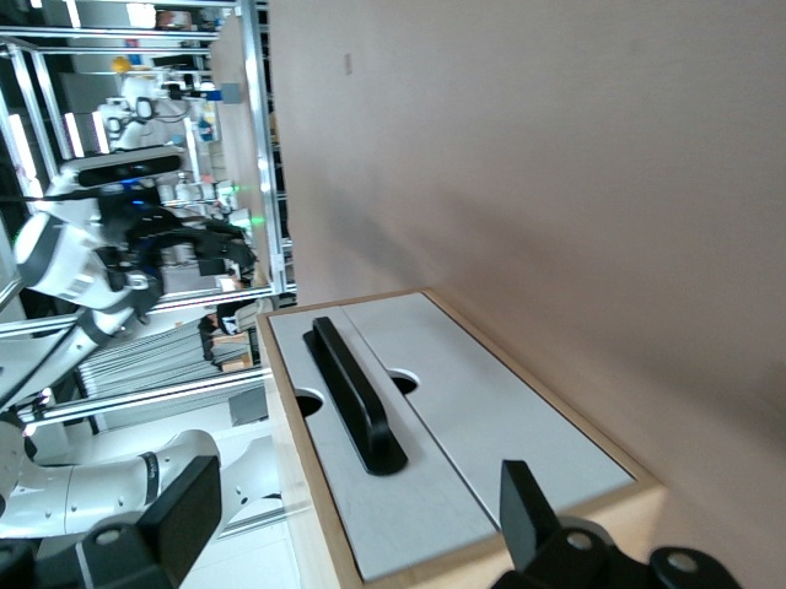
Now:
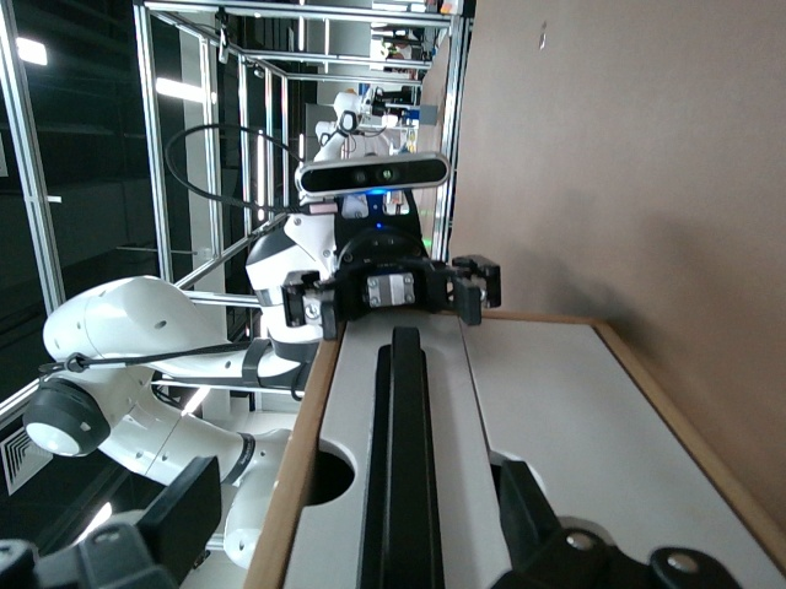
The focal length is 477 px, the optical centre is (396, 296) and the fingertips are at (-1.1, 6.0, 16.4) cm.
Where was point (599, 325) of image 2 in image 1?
[426, 291]
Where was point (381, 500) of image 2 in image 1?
[354, 400]
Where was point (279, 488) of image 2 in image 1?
[289, 415]
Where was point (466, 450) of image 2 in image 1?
[375, 373]
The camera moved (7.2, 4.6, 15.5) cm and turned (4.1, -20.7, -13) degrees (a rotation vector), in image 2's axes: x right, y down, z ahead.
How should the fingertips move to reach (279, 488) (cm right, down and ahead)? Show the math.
Match in image 1: (289, 415)
Lens distortion: small
Without the rotation = (289, 415) rotated by (-4.1, 20.7, 13) degrees = (434, 441)
Shift in x = 434 − 279 = 155 px
Pixels from centre = 434 − 396 = 38 px
Depth = (focal length × move right − pixels from centre × move ahead) / shift = (477 × 7.2 − 38 × 15.5) / 155 = (3434.4 − 589) / 155 = 2845.4 / 155 = 18.4 cm
Right of the camera = (x − centre x) × depth / focal length = (279 − 396) × 18.4 / 477 = -4.5 cm
Down from the camera = (y − centre y) × depth / focal length = (488 − 296) × 18.4 / 477 = 7.4 cm
Offset = (right, down, depth) − fingertips = (-4.5, 7.4, 18.4) − (-1.1, 6.0, 16.4) = (-3.4, 1.4, 2.0) cm
Between the fingers? no
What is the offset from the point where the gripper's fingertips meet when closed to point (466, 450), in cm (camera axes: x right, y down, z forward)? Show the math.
Match in image 1: (375, 373)
Lens distortion: small
Without the rotation = (375, 373) rotated by (-4.1, 20.7, 13) degrees = (530, 426)
Shift in x = 530 − 466 = 64 px
Pixels from centre = 530 − 396 = 134 px
Depth = (focal length × move right − pixels from centre × move ahead) / shift = (477 × 7.2 − 134 × 15.5) / 64 = (3434.4 − 2077) / 64 = 1357.4 / 64 = 21.2 cm
Right of the camera = (x − centre x) × depth / focal length = (466 − 396) × 21.2 / 477 = 3.1 cm
Down from the camera = (y − centre y) × depth / focal length = (450 − 296) × 21.2 / 477 = 6.8 cm
Offset = (right, down, depth) − fingertips = (3.1, 6.8, 21.2) − (-1.1, 6.0, 16.4) = (4.2, 0.8, 4.8) cm
Between the fingers? no
